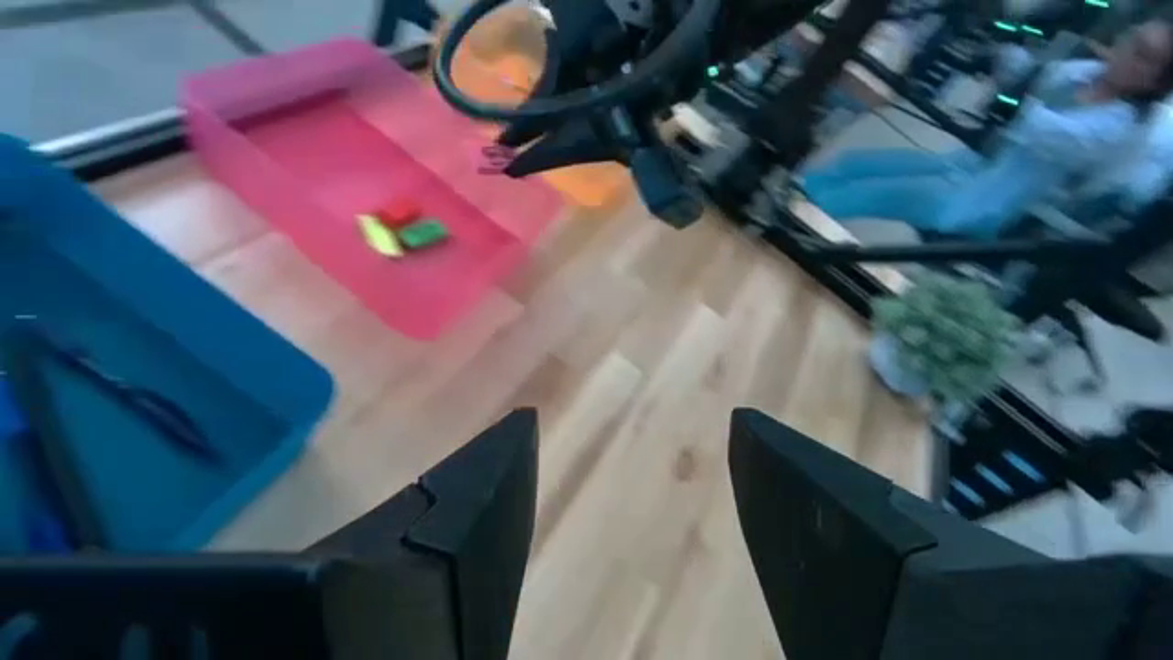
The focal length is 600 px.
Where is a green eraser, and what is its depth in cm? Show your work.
Position in the image: (426, 231)
Edges: (400, 241), (445, 226)
Span in pixels = √((445 − 400)² + (241 − 226)²) = 47 px
Real span ≈ 4.3 cm
Distance from the camera = focal length × real span ÷ span in pixels = 600 × 4.3 ÷ 47 = 54.9 cm
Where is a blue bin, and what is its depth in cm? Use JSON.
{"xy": [92, 277], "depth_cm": 37.8}
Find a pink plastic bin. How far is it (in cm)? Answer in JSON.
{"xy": [327, 136], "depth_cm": 54.2}
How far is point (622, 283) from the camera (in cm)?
61.3
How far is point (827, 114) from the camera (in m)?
0.699
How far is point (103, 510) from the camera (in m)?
0.312
